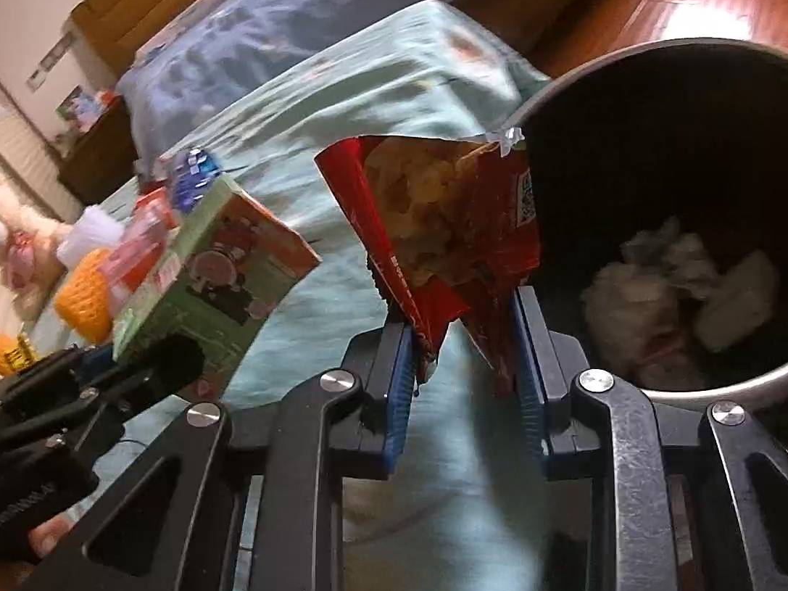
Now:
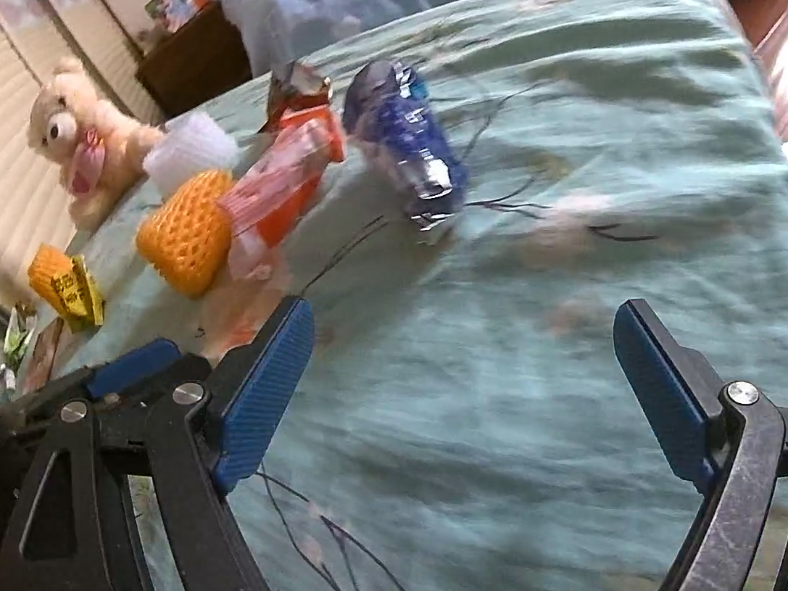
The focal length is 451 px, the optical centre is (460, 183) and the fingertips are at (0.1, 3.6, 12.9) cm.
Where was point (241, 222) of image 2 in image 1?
[111, 278]
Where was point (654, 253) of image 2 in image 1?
[321, 250]
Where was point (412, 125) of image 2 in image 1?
[193, 192]
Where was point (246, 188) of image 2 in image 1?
[113, 254]
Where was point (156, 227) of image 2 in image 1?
[64, 293]
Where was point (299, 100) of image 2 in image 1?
[154, 186]
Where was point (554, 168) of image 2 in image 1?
[282, 204]
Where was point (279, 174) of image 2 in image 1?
[133, 242]
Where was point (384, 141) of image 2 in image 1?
[177, 207]
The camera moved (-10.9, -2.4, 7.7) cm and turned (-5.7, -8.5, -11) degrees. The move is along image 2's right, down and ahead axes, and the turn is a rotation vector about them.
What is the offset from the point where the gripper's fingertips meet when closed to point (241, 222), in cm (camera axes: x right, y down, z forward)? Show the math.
Match in image 1: (111, 278)
Lens distortion: too large to triangulate
Depth ≈ 21.5 cm
Right of the camera ≈ -11.5 cm
Down from the camera ≈ 2.1 cm
Offset = (right, down, depth) − fingertips = (-11.5, 2.1, 21.5) − (0.1, 3.6, 12.9) = (-11.6, -1.5, 8.6) cm
If I closed now, would that point be between the fingertips? no
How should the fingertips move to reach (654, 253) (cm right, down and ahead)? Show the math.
Match in image 1: (321, 250)
Lens distortion: too large to triangulate
Depth ≈ 14.7 cm
Right of the camera ≈ 6.8 cm
Down from the camera ≈ 2.5 cm
Offset = (right, down, depth) − fingertips = (6.8, 2.5, 14.7) − (0.1, 3.6, 12.9) = (6.7, -1.1, 1.8) cm
If I closed now, would that point be between the fingertips? no
